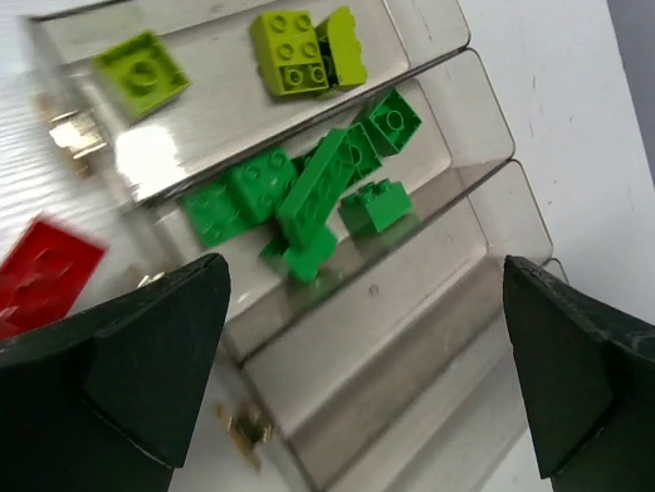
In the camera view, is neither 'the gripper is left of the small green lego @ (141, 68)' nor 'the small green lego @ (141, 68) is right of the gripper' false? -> No.
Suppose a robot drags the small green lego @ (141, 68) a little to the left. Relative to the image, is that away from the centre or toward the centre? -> Away from the centre.
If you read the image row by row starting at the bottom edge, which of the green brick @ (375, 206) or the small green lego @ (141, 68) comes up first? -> The green brick.
